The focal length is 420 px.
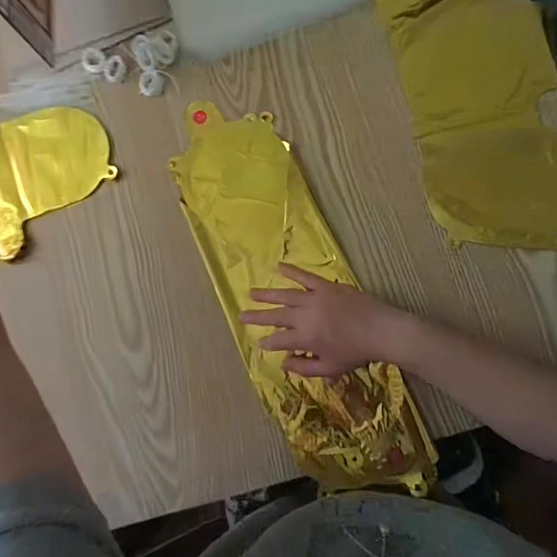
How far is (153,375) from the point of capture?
1.411ft

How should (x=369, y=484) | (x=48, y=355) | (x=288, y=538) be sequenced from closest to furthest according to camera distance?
(x=288, y=538)
(x=369, y=484)
(x=48, y=355)

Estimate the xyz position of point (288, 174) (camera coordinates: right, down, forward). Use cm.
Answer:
(1.0, -10.8, 43.1)

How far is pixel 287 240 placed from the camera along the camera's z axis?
0.427 m

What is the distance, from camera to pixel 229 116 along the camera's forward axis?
452 mm

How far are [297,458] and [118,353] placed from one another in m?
0.212

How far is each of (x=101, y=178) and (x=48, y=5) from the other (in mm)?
180

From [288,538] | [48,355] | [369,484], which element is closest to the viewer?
[288,538]

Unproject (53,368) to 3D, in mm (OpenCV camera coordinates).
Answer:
(-235, 94, 435)

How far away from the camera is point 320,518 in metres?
0.327

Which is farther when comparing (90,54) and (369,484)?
(90,54)

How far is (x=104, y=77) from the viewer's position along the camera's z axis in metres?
0.467

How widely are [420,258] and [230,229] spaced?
0.198m

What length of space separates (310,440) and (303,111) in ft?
1.115

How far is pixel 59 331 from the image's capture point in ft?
1.448

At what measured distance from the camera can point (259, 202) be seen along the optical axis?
43.4cm

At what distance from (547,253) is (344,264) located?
0.658 feet

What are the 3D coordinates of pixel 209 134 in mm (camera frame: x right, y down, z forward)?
(-75, -156, 450)

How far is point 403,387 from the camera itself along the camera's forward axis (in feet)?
1.328

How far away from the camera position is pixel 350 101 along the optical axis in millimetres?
445

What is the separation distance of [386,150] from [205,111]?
0.654ft

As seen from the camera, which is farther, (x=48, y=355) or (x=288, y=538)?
(x=48, y=355)
